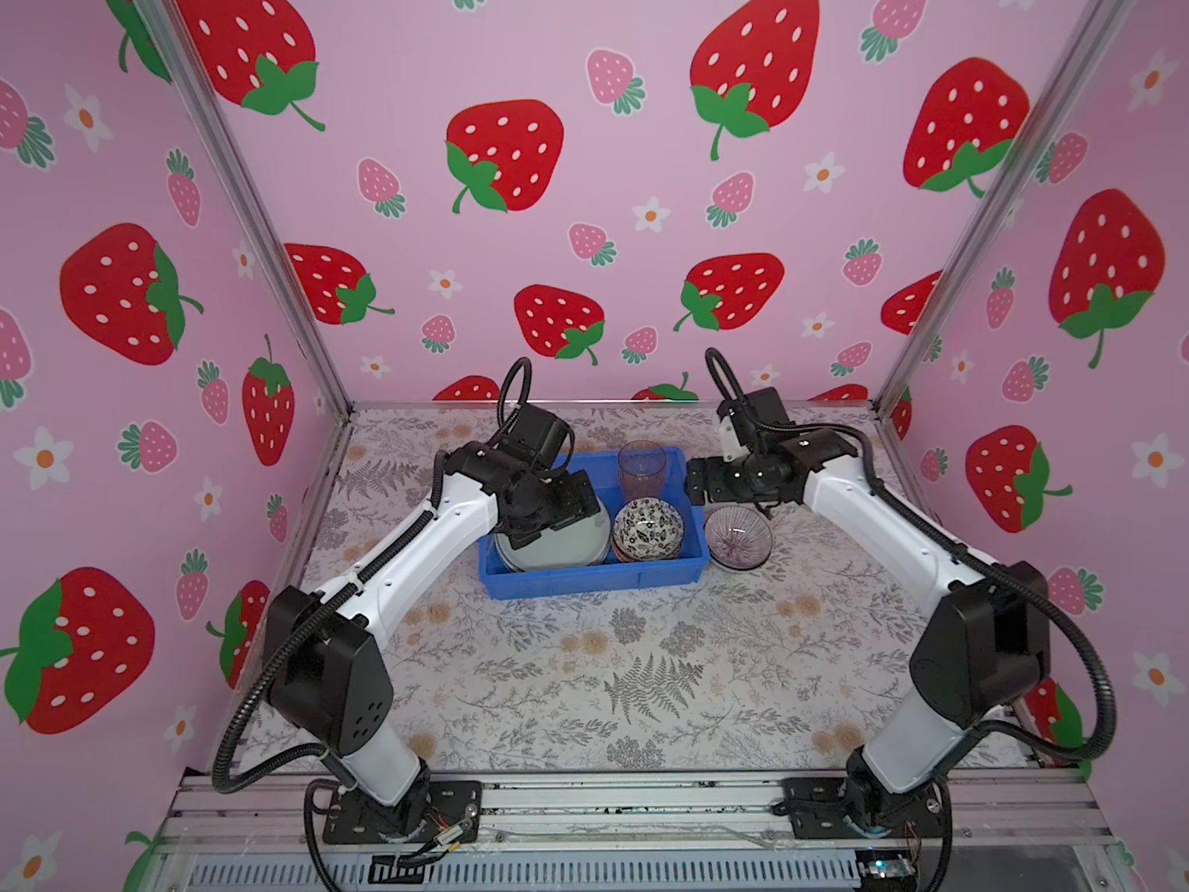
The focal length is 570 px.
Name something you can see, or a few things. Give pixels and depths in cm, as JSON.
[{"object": "aluminium front rail frame", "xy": [218, 833], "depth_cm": 74.4}]
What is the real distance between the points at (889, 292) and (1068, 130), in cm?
32.5
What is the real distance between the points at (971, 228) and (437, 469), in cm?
97.6
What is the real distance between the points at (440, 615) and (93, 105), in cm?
79.0
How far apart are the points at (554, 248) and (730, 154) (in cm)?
31.9
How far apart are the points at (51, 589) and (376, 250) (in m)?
0.672
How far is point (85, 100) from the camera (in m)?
0.632
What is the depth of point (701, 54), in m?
0.783
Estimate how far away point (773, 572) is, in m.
0.988
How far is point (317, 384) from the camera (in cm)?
118.9
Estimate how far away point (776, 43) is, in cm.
77.1
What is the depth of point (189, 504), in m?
0.813
